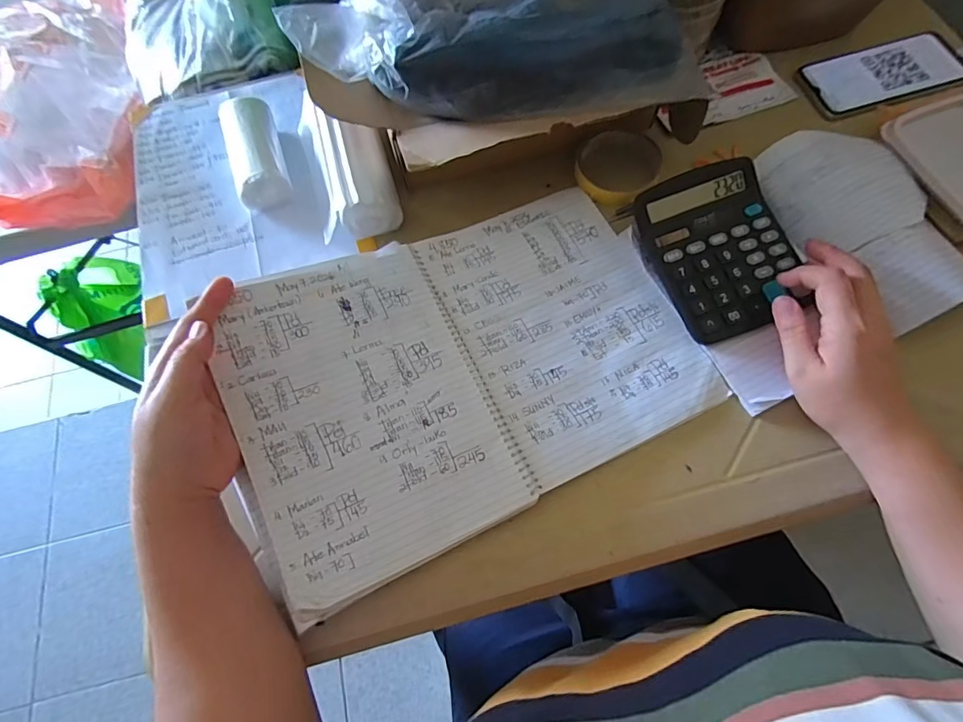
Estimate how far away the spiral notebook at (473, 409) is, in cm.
39.3
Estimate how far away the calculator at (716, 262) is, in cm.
42.0
